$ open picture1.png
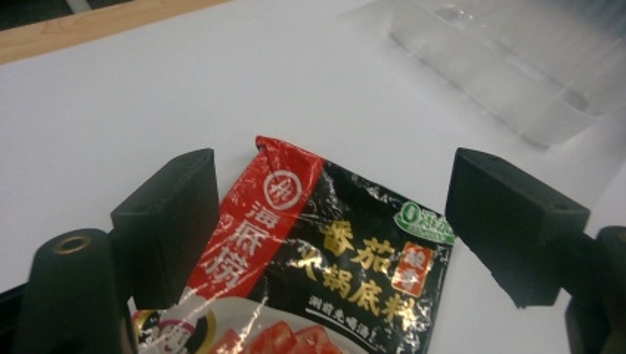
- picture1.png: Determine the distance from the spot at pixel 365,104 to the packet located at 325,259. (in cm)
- about 16.5 centimetres
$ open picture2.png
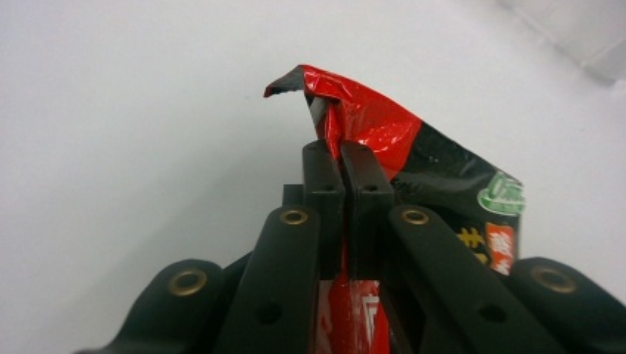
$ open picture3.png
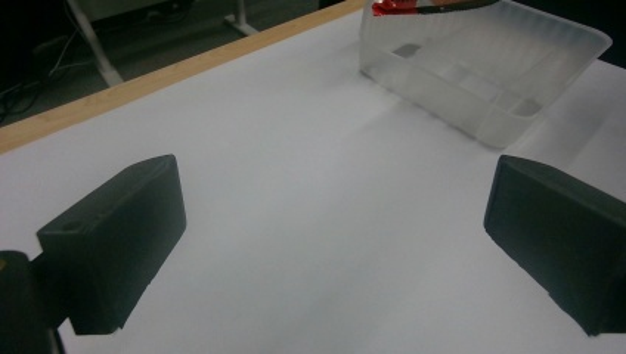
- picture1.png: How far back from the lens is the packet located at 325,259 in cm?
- about 19.7 centimetres
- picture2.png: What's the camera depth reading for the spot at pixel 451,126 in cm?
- about 21.4 centimetres
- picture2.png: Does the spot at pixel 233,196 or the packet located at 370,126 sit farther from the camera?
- the spot at pixel 233,196
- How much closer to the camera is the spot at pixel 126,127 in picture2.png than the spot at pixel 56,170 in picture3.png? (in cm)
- 13.6 centimetres
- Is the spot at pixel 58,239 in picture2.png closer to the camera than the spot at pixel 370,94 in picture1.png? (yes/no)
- yes
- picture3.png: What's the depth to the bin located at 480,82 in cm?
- about 43.3 centimetres
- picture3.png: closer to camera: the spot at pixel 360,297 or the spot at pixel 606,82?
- the spot at pixel 360,297
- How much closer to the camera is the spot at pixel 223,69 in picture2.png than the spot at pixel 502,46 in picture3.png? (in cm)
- 20.8 centimetres
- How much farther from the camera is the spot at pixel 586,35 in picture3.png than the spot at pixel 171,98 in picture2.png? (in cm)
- 15.8 centimetres
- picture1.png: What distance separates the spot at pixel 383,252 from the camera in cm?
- about 20.4 centimetres
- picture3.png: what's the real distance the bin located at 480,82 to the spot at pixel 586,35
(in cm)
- about 11.5 centimetres
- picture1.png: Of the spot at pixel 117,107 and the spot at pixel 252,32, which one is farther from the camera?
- the spot at pixel 252,32
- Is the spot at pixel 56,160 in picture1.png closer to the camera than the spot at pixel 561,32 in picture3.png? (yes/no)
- yes
